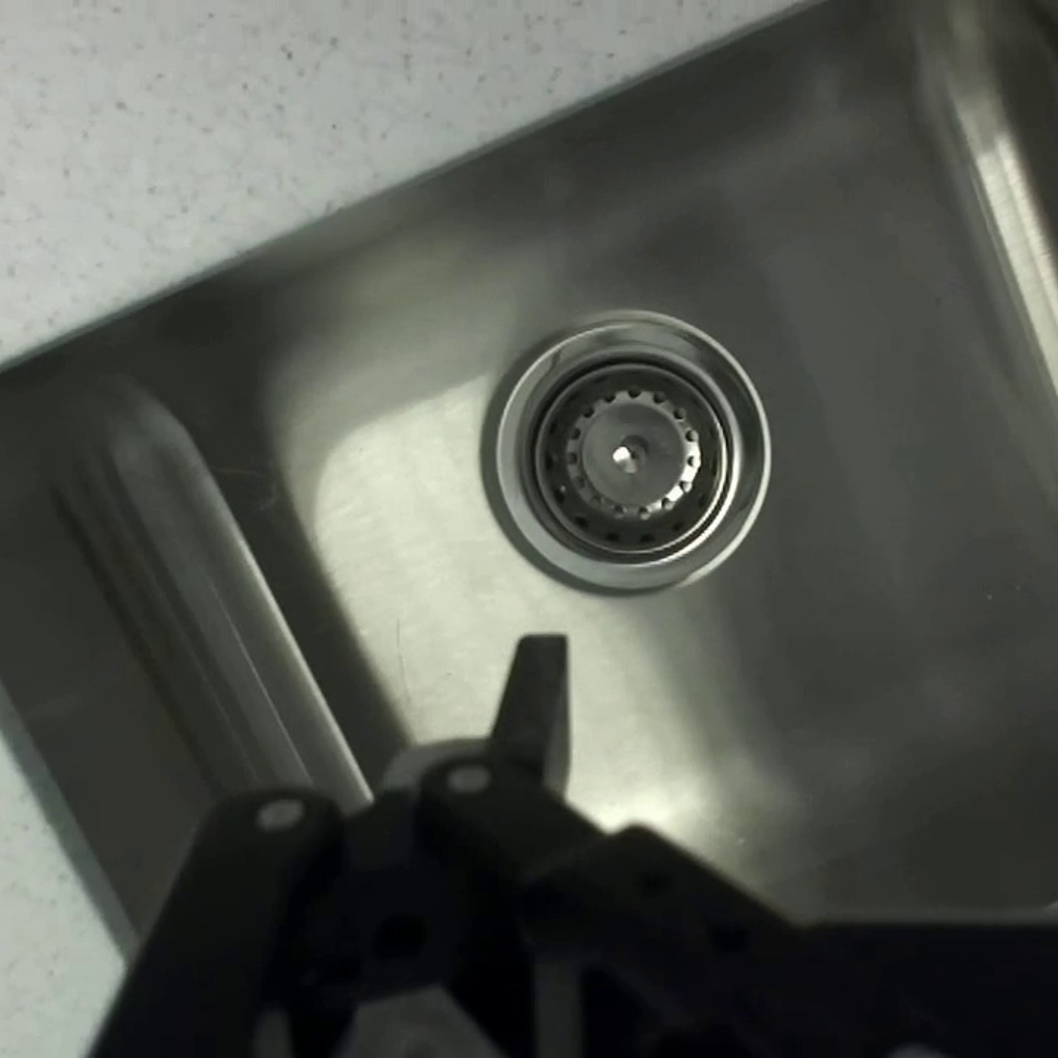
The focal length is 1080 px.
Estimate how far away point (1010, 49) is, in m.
0.386
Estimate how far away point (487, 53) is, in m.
0.278
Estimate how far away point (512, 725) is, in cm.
12.9
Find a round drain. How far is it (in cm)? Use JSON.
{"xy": [631, 445], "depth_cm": 47.2}
